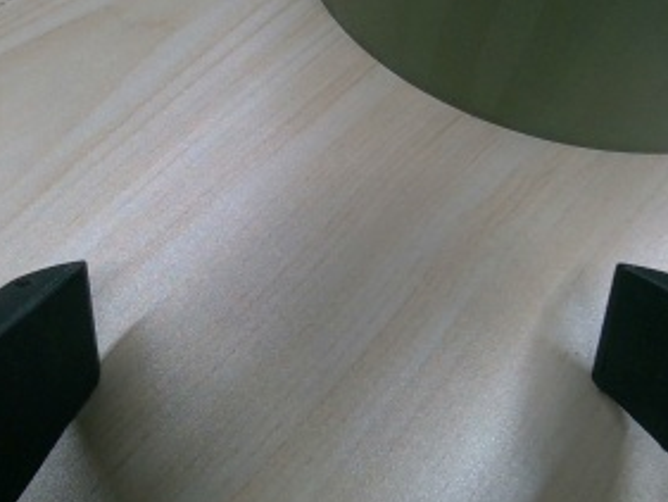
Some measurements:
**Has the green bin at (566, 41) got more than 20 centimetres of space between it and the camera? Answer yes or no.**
no

